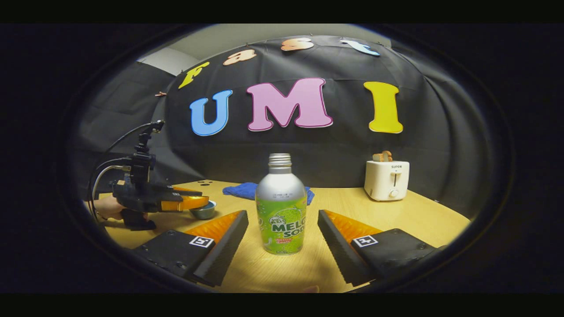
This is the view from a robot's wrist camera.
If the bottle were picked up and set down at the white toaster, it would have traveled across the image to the right.
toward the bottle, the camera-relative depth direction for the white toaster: closer
